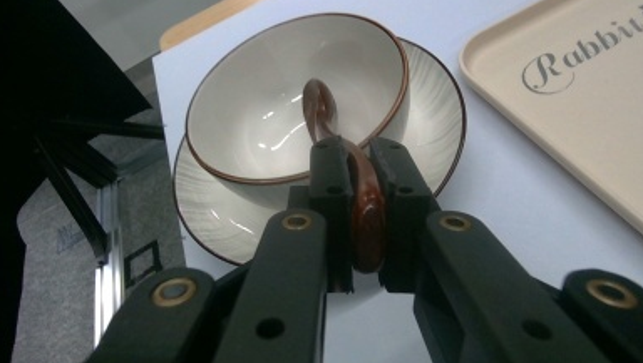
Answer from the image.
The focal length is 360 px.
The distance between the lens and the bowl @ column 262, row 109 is 0.22 meters.
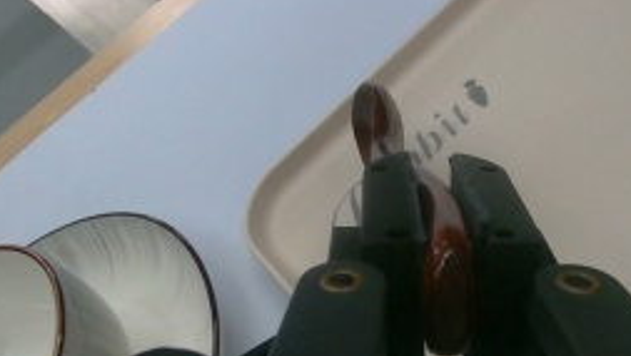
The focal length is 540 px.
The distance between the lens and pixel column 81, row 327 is 0.18 meters.
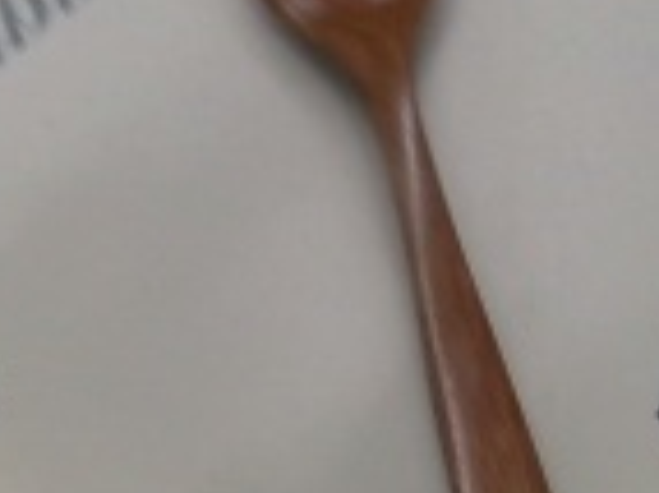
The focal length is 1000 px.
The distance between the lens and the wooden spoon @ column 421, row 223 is 0.18 meters.
